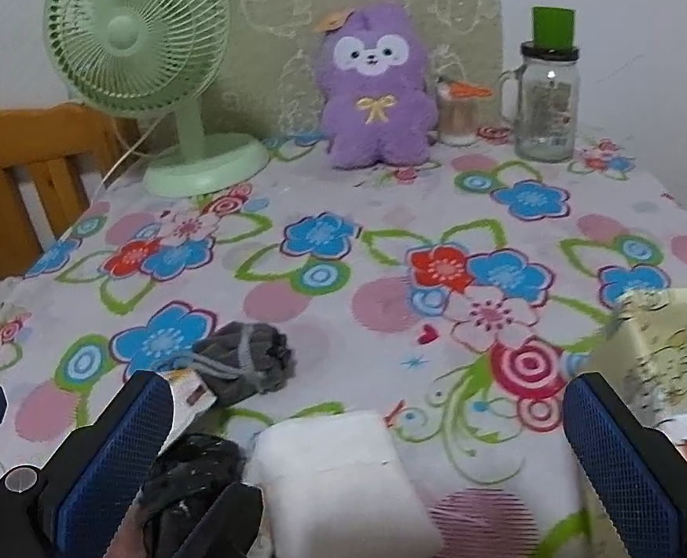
the point at (555, 271) camera distance (cm): 37
measured distance the point at (555, 271) to the point at (428, 429) (cm): 18
distance camera to the point at (373, 291) (cm): 37
the point at (428, 429) depth from viewpoint (cm): 26
depth to the point at (486, 20) (cm): 57
the point at (347, 192) depth from viewpoint (cm): 52
viewer distance to the point at (120, 30) (cm): 39
depth at the point at (398, 339) (cm): 33
